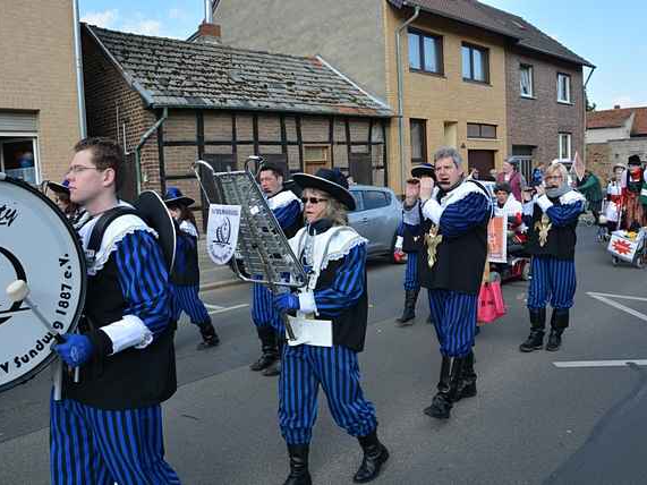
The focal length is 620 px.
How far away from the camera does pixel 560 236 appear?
18.5ft

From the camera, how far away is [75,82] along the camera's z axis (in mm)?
11198

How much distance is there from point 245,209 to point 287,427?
1183 mm

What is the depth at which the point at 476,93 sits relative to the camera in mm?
21640

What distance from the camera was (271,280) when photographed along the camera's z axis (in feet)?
9.33

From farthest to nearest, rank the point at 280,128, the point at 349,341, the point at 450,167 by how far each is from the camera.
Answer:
the point at 280,128, the point at 450,167, the point at 349,341

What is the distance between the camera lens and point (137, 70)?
13.7 metres

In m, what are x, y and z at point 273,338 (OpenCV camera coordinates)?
(-0.45, 0.86, 5.54)

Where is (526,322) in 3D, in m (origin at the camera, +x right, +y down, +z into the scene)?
(2.32, 0.91, 7.03)

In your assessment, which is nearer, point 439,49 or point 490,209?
point 490,209

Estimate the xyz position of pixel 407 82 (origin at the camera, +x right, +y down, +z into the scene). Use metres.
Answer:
(2.57, -4.92, 18.88)

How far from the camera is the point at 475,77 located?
869 inches

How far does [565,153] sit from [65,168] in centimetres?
2258

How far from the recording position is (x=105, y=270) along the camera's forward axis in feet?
7.39

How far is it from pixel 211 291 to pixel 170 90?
5.72 meters

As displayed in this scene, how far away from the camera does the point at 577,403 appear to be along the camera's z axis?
4.47 metres

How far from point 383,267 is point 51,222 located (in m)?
9.82

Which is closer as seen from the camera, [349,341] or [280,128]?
[349,341]

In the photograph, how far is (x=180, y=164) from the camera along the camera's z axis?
44.5ft

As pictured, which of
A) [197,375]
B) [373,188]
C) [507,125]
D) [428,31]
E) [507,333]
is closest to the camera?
[197,375]

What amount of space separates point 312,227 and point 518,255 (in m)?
7.19

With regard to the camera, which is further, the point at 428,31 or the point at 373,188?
the point at 428,31

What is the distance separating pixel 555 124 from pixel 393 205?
16.7 metres
